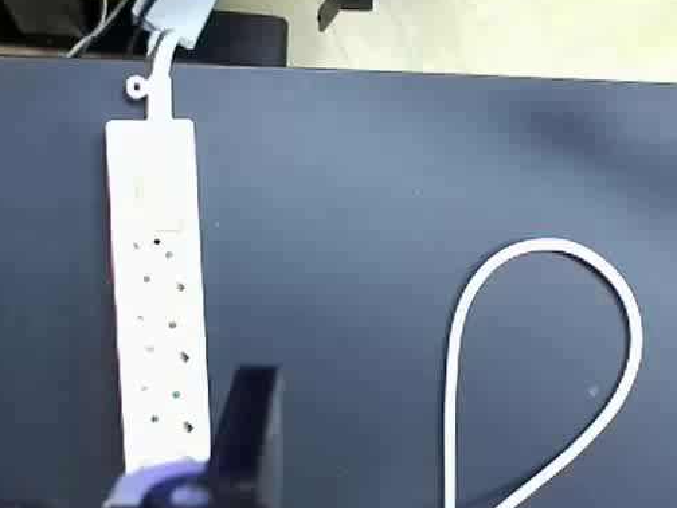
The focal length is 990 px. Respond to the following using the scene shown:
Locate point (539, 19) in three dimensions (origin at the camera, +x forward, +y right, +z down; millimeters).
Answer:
(1464, 297, -345)

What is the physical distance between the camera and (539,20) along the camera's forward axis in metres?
1.464

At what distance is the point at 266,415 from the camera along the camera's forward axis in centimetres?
13.8

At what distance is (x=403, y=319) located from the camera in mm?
642

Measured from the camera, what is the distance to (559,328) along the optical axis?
663 millimetres

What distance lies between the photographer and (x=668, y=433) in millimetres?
679

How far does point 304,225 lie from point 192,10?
718mm

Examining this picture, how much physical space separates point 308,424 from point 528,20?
99.2 centimetres

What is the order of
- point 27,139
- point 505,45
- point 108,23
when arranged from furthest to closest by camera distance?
point 505,45, point 108,23, point 27,139

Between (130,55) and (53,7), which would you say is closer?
(53,7)

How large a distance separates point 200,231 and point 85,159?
0.081 meters

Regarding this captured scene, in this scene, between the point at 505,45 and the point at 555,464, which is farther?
the point at 505,45

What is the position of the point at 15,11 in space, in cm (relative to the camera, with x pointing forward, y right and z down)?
(115.6, -37.0, -27.8)

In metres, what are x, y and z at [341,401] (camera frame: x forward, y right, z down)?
(0.634, 0.002, 0.096)

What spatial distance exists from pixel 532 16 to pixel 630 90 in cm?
82.7

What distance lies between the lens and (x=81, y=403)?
1.978ft

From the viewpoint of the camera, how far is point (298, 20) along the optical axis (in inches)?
55.61

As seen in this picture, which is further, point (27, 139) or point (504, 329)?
point (504, 329)

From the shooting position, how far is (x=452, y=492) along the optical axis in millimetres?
645

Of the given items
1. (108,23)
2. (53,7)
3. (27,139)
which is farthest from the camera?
(108,23)

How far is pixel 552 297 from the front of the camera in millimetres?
662

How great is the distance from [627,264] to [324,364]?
222 mm

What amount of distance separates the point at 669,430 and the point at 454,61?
86.7 cm
